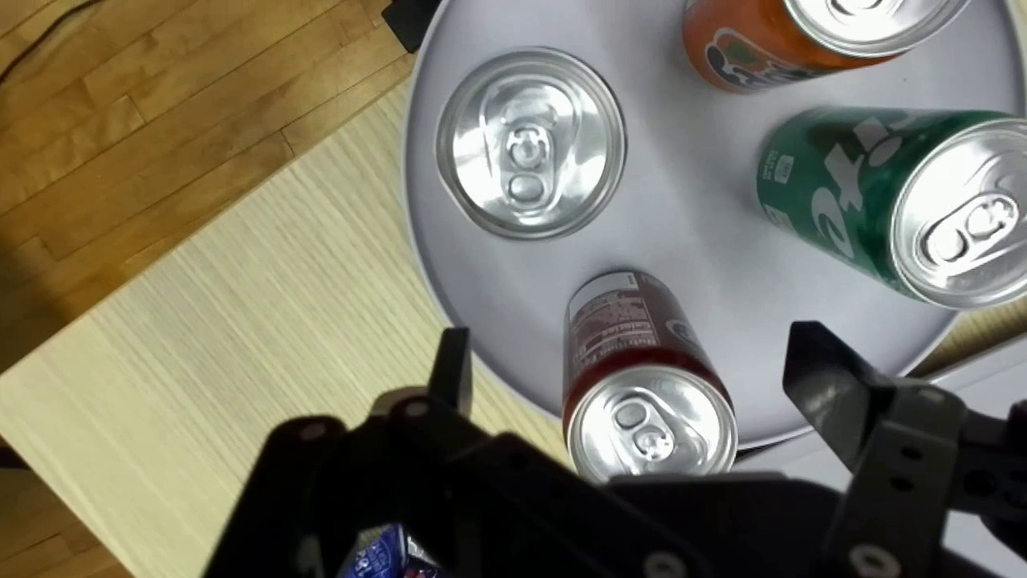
Checking the round grey plate against the green can at <893, 183>, the one with less depth is the green can.
To fit around the silver can at <533, 141>, the fingers should spread 5cm.
The direct distance between the orange can at <761, 42> and the round grey plate at <683, 227> works out to 11cm.
